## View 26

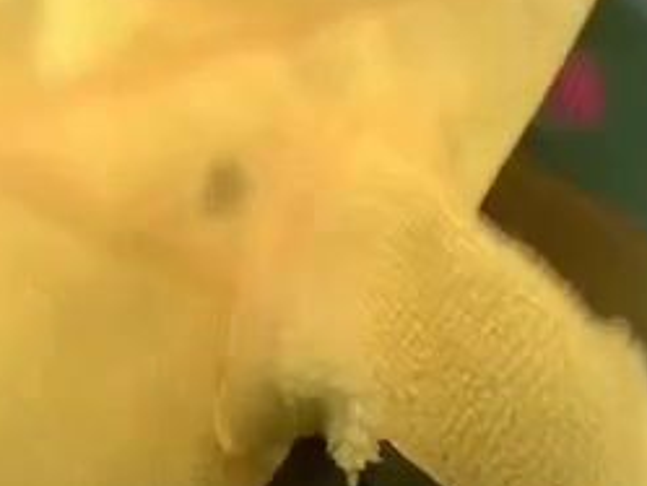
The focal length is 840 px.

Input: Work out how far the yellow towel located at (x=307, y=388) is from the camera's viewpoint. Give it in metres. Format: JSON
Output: {"value_m": 0.103}
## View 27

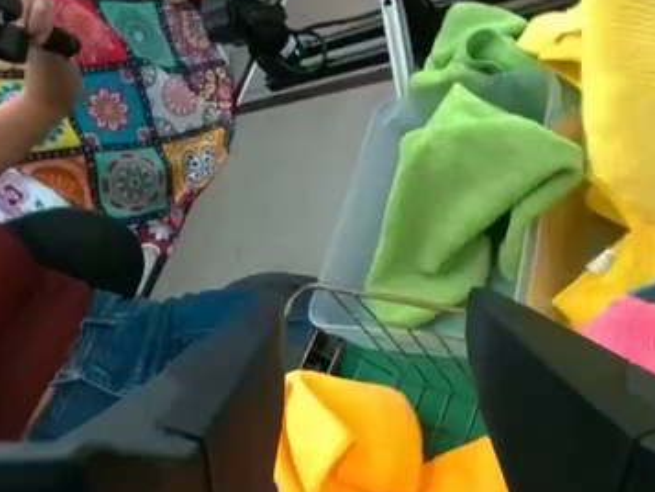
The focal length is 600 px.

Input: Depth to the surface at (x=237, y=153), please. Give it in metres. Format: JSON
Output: {"value_m": 2.579}
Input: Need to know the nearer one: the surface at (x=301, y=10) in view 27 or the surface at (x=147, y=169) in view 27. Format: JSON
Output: {"value": "surface at (x=147, y=169) in view 27"}
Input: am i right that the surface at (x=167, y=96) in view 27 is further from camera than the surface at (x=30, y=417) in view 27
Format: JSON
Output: {"value": true}
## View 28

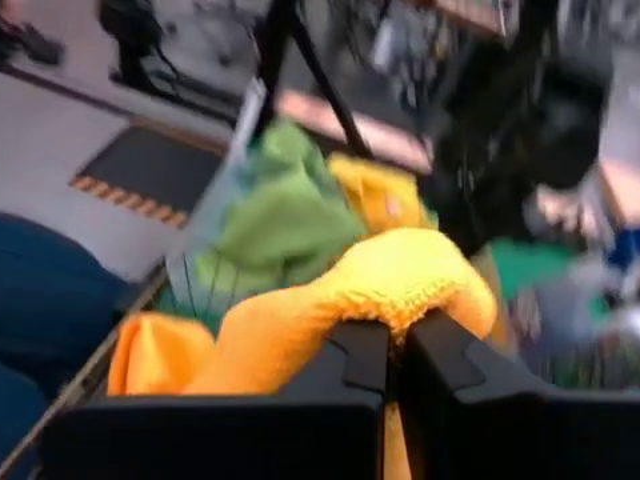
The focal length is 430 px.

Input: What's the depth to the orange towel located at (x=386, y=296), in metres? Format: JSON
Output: {"value_m": 0.089}
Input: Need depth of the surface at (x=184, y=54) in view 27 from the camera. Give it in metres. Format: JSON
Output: {"value_m": 2.813}
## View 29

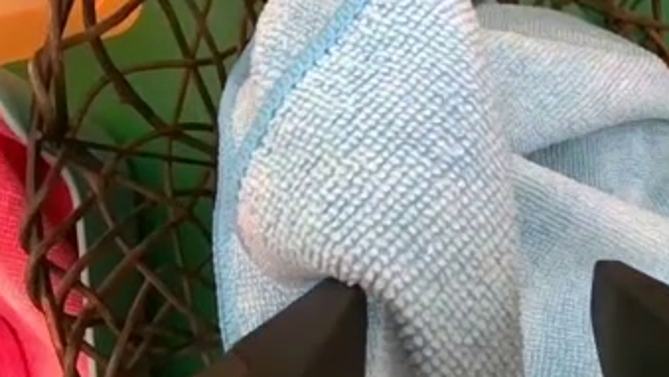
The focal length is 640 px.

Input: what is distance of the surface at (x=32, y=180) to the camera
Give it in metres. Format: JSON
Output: {"value_m": 0.207}
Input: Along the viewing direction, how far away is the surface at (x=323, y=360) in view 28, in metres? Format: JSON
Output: {"value_m": 0.069}
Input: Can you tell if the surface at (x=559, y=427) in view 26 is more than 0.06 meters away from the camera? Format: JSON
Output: {"value": true}
